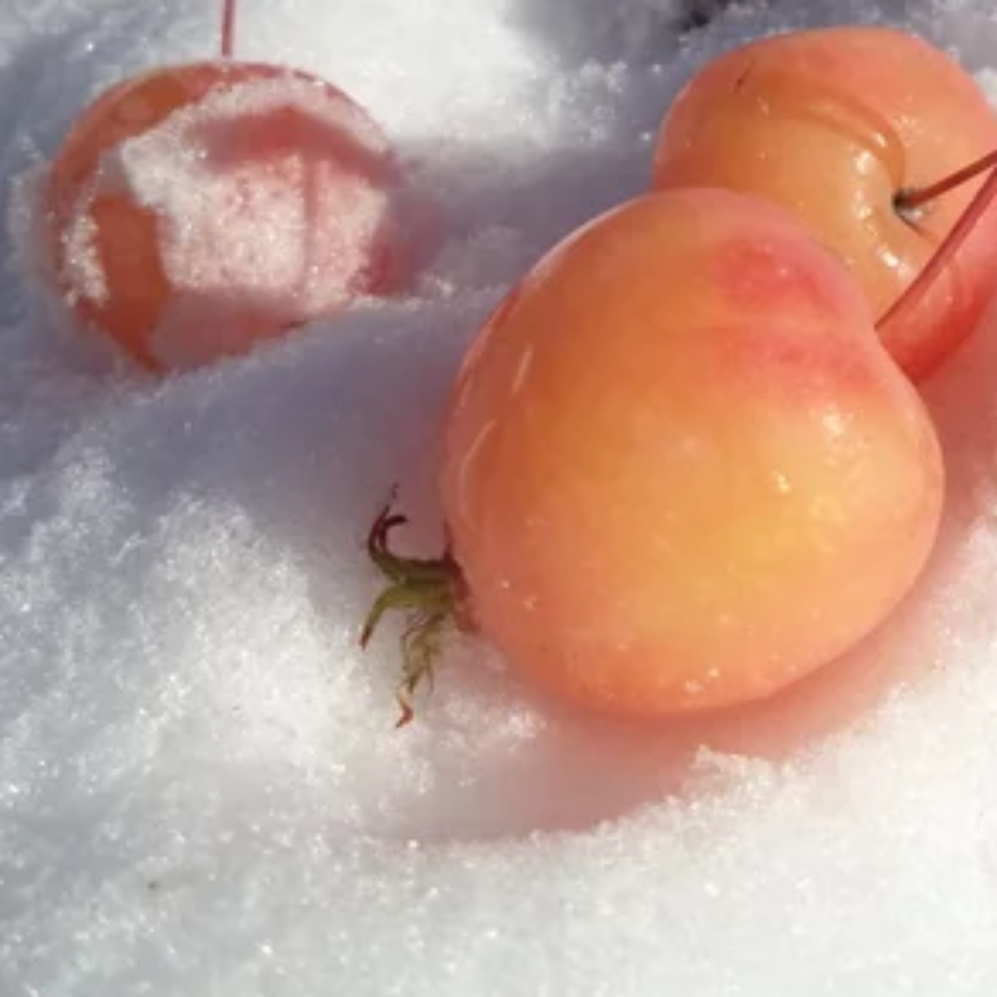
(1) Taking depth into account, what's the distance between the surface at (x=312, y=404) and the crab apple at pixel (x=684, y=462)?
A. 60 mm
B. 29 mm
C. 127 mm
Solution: B
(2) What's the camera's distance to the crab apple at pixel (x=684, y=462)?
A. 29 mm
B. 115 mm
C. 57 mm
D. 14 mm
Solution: B
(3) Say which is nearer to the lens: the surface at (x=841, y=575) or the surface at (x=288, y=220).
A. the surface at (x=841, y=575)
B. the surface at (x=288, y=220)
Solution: A
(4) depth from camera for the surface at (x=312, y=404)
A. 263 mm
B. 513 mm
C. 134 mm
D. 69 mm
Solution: C
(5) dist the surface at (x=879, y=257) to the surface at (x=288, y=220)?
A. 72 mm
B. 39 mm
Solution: B
